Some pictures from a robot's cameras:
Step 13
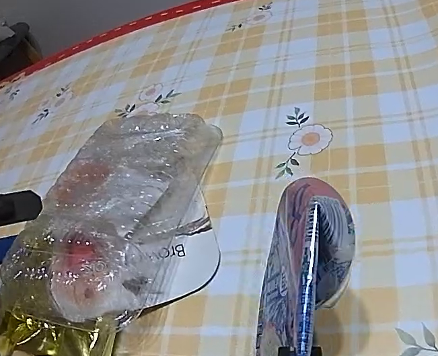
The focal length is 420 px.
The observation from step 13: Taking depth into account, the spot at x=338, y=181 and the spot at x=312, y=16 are 23.6 cm apart.
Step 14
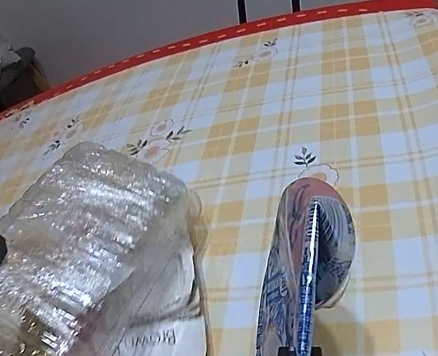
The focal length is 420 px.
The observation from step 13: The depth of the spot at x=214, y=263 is 24.2 cm.
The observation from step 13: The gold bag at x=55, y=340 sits 23.9 cm from the camera.
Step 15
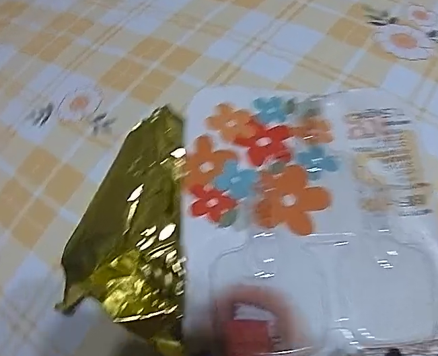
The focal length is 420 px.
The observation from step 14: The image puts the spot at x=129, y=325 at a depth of 22.5 cm.
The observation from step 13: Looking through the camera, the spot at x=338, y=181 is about 24.8 cm away.
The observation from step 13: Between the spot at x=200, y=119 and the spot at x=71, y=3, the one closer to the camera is the spot at x=200, y=119.
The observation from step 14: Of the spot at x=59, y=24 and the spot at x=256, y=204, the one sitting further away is the spot at x=59, y=24.
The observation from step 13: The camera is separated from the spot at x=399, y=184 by 22.8 cm.
